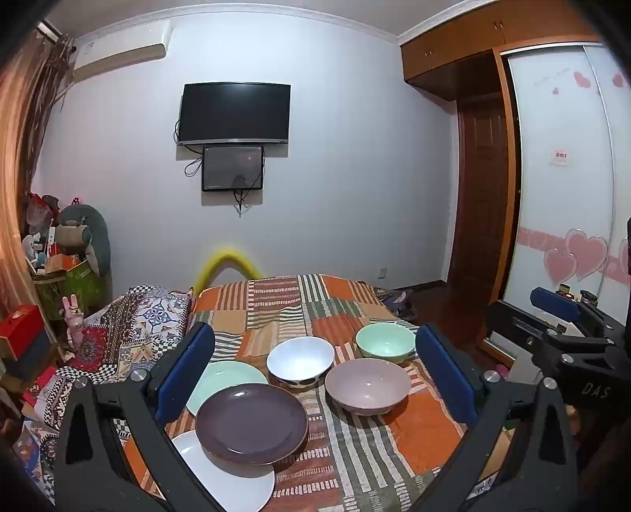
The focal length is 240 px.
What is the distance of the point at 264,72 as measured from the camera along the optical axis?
1.317 meters

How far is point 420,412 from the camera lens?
33.9 centimetres

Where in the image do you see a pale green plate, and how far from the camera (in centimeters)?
[231, 374], 47.3 centimeters

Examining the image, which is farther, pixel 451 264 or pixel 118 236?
pixel 451 264

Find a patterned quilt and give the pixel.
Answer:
(130, 335)

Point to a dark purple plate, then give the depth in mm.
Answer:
(251,423), 332 mm

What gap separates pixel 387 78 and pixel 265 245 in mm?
1744

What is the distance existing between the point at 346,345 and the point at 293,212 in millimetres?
1238

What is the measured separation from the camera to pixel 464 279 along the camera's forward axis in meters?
2.067

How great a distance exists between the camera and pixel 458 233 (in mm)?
2124

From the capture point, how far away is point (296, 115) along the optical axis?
1.489 meters

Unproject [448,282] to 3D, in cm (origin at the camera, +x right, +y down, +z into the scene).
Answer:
(139.9, 29.1, 230.1)

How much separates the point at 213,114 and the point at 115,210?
0.924 metres

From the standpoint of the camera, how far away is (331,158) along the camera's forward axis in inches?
65.18

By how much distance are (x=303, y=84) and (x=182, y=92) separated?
85.6 centimetres

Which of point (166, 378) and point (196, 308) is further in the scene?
point (196, 308)

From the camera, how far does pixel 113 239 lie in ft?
4.055

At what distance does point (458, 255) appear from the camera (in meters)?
2.145

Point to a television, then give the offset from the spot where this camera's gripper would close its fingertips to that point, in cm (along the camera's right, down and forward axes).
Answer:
(236, 114), offset (-50.9, -92.1, 115.8)

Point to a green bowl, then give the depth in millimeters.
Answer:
(385, 342), 561 millimeters

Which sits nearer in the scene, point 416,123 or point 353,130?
point 353,130

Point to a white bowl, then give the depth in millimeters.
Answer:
(301, 360), 518 millimeters

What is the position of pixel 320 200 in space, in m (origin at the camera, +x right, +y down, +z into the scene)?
(0.025, -0.391, 1.707)
